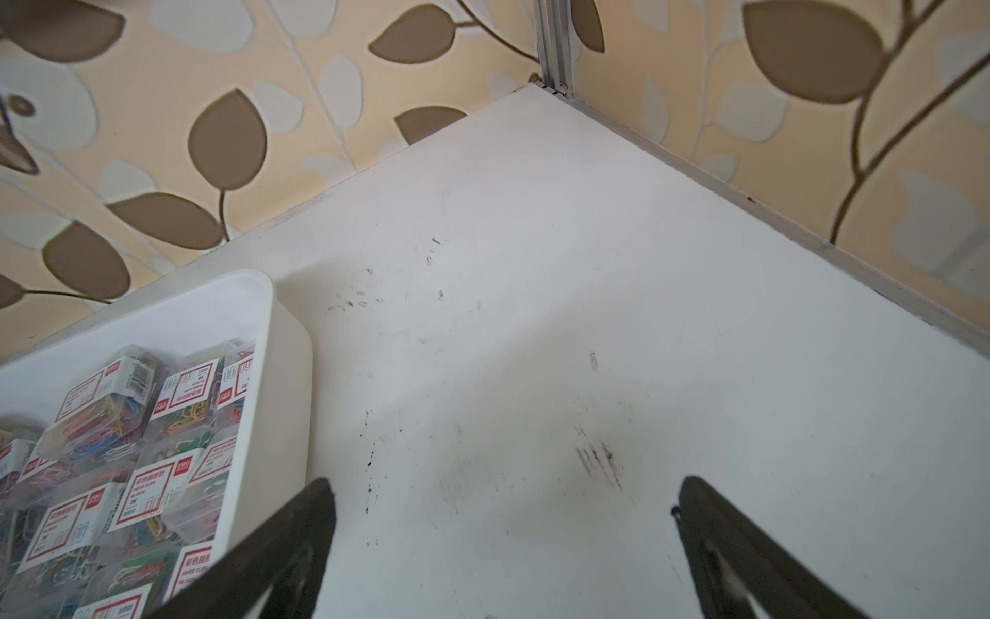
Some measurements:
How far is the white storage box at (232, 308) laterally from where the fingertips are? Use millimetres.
left 233 mm
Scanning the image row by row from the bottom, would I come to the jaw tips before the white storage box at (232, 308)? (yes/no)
yes
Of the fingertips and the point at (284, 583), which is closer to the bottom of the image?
the point at (284, 583)
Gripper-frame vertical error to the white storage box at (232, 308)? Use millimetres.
down 47 mm
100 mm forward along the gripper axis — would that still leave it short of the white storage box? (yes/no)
yes
